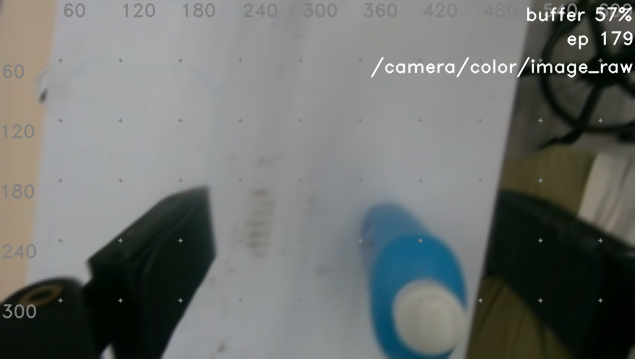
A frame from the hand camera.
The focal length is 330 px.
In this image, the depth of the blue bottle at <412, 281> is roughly 16.5 centimetres.
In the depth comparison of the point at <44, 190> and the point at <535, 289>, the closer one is the point at <535, 289>.
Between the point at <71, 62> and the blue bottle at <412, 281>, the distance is 42.3 centimetres.
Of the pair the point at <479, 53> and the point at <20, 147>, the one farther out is the point at <20, 147>.
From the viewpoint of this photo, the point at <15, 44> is 37.9 centimetres away.
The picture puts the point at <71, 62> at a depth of 36.2 centimetres.
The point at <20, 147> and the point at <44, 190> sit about 6.4 centimetres from each other.
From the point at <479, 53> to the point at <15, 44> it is 52.0 centimetres.
